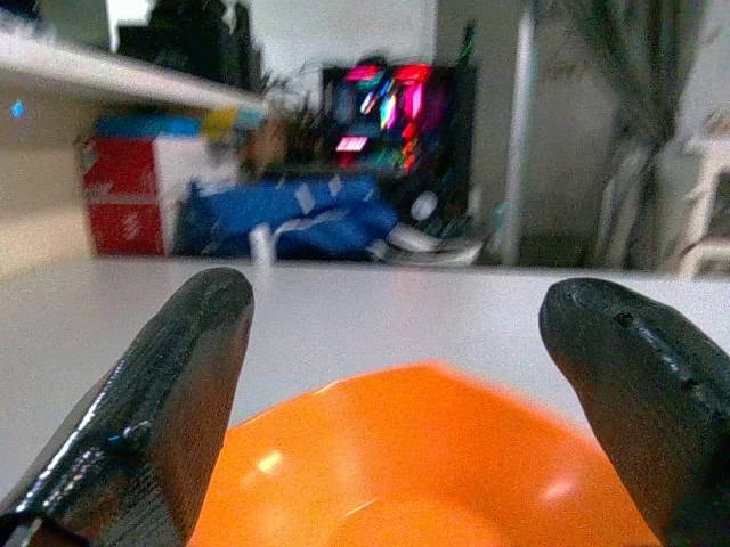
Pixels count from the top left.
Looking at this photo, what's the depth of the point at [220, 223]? From the lens, the point at [220, 223] is about 77.6 centimetres away.
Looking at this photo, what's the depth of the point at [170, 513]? From the lens, the point at [170, 513] is about 6.4 centimetres away.
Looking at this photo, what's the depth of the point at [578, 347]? From the lens, the point at [578, 347] is about 8.8 centimetres away.
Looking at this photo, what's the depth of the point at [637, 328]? From the lens, the point at [637, 328] is about 7.3 centimetres away.
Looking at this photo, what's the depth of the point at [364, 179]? From the lens, the point at [364, 179] is about 86.8 centimetres away.
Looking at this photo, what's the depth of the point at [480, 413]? From the lens, the point at [480, 413] is about 26.2 centimetres away.
